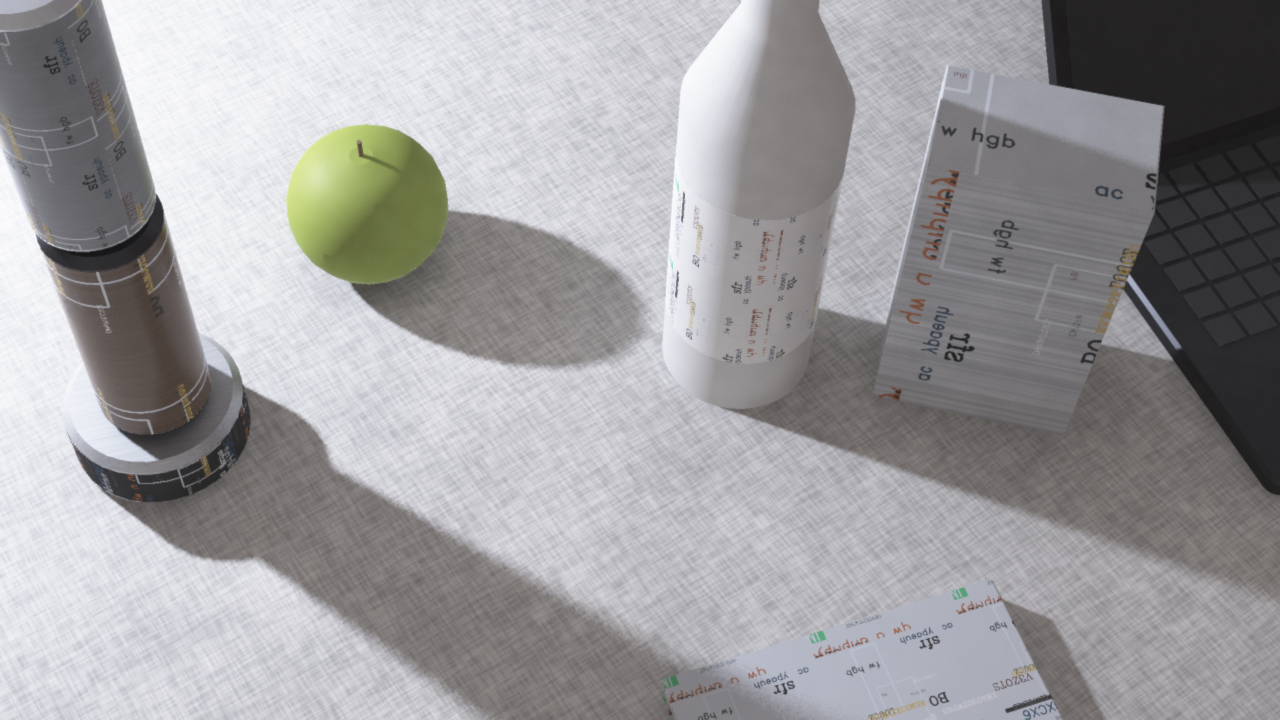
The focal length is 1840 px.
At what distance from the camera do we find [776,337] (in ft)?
2.890

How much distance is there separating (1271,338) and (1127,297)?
0.248 feet

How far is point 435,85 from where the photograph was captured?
3.435 feet

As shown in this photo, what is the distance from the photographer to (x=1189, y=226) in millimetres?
989

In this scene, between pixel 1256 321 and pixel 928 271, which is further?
pixel 1256 321

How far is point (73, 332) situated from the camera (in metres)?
0.810

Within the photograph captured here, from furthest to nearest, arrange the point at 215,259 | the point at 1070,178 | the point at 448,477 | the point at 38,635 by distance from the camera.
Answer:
the point at 215,259, the point at 448,477, the point at 38,635, the point at 1070,178

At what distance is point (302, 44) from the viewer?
1.062 m

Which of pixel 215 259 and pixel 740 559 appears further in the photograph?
pixel 215 259

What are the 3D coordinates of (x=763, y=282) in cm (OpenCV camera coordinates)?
(5.6, -3.5, 84.1)

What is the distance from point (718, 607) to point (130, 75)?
464 millimetres

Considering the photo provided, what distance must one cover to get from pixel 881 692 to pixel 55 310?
462 millimetres

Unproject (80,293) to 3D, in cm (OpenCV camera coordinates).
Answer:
(-23.5, -2.8, 77.2)

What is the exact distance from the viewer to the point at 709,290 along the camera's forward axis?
856 millimetres

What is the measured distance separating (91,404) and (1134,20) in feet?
1.869

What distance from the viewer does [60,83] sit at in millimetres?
677

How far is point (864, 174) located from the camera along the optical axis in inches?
40.12

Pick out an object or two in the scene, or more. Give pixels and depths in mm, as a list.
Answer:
- box [1017, 247]: 817 mm
